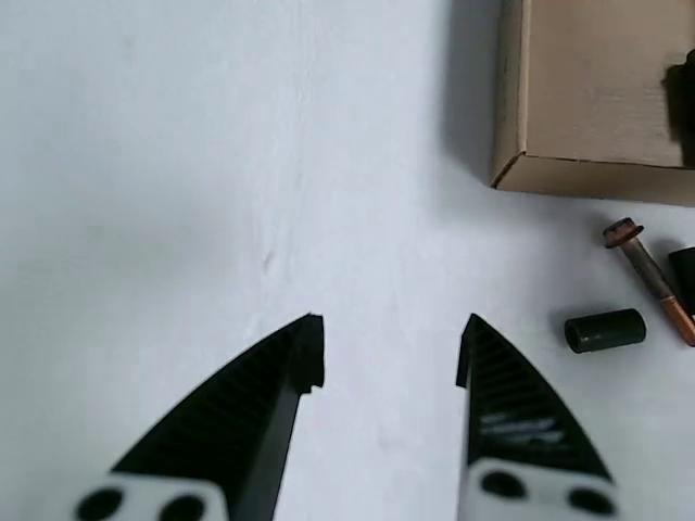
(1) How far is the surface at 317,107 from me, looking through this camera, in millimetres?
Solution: 273 millimeters
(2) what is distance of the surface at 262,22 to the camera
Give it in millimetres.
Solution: 279 millimeters
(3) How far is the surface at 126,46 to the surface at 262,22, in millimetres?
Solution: 77 millimeters
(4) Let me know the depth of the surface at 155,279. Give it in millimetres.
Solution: 261 millimeters
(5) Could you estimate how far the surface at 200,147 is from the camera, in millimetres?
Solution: 270 millimeters
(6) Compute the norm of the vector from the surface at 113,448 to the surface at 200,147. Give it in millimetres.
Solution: 163 millimeters
